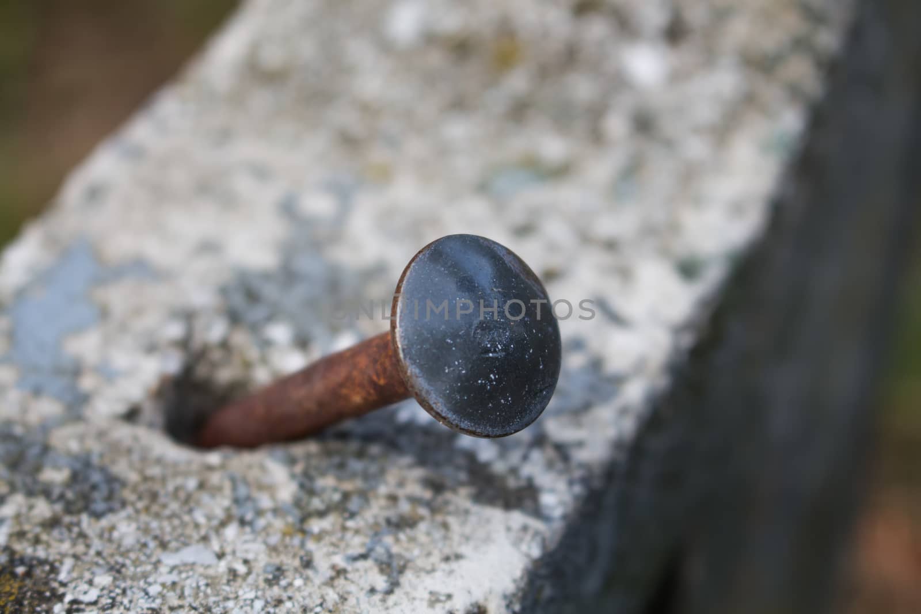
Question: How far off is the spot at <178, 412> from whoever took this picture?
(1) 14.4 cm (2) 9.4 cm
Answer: (1) 14.4 cm

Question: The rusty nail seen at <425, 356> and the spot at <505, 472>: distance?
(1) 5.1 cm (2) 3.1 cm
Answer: (2) 3.1 cm

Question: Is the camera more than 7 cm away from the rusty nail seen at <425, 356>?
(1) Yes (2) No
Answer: (1) Yes

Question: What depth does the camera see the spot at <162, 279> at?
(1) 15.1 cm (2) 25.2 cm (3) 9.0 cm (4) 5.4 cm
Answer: (1) 15.1 cm

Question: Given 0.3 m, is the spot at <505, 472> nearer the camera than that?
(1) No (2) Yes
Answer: (2) Yes

